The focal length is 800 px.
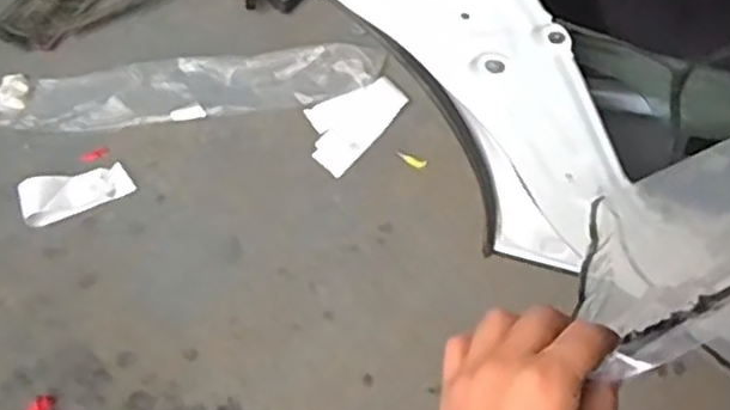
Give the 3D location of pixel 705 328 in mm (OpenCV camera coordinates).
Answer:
(384, 137, 888)

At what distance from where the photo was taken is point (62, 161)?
1697 mm

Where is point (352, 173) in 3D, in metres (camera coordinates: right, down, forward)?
(-0.021, -0.069, 1.663)

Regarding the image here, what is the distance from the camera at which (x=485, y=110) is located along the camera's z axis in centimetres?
73.4

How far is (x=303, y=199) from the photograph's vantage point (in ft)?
5.343

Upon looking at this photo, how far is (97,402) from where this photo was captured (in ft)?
4.573

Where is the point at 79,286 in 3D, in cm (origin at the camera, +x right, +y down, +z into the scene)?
(-51.7, 14.2, 154.7)

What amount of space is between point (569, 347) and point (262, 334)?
44.79 inches

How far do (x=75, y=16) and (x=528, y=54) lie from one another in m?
1.522

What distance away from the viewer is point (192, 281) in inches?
60.58

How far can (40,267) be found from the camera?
5.128 ft

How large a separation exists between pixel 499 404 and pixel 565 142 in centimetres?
41.5

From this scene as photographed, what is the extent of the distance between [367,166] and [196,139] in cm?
36.0

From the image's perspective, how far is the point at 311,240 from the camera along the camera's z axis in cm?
156.8

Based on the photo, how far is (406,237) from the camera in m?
1.552

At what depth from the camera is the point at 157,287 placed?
1.538 meters
